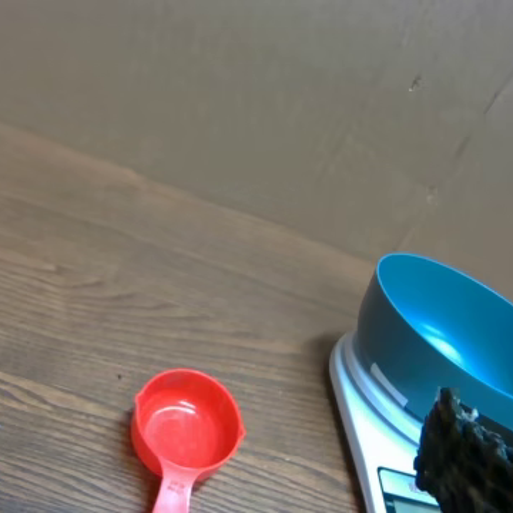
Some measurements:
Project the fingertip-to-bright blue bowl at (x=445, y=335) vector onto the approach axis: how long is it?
11.0 in.
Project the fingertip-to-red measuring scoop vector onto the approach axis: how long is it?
5.1 in.
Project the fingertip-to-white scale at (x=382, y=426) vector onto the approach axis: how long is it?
6.9 in.
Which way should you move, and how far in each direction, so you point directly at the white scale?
Right by 4.9 in, then down by 7.3 in.
